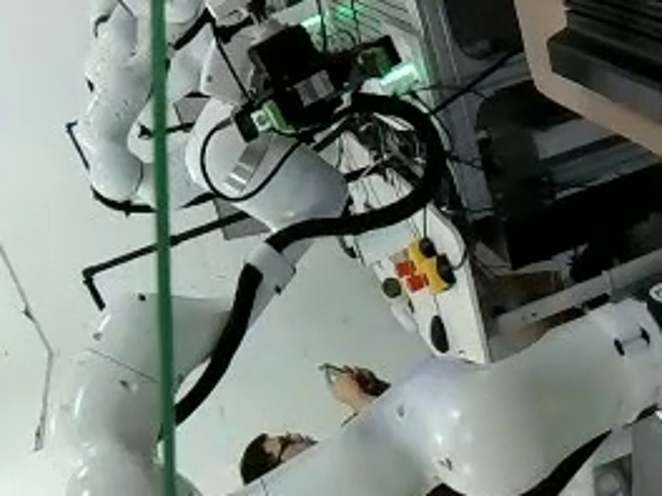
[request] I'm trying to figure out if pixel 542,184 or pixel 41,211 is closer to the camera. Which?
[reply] Pixel 542,184.
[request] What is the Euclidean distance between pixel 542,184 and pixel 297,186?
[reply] Around 135 centimeters.
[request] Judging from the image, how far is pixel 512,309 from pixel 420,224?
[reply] Around 31 centimeters.
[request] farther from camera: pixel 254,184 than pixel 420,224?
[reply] No.
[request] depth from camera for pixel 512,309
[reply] Around 211 centimeters.
